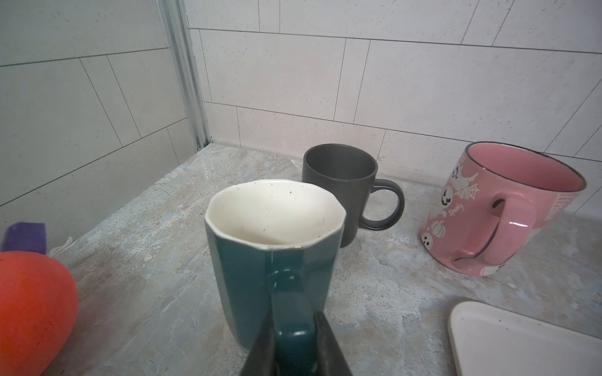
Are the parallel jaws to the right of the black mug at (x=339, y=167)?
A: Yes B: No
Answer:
B
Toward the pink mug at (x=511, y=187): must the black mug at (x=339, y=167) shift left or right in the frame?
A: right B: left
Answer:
A
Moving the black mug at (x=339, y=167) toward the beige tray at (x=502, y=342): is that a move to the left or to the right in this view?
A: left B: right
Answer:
B
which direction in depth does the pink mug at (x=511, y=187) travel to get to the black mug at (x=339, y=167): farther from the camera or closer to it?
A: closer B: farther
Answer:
B
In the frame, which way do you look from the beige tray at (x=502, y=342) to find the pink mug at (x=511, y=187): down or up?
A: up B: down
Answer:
A
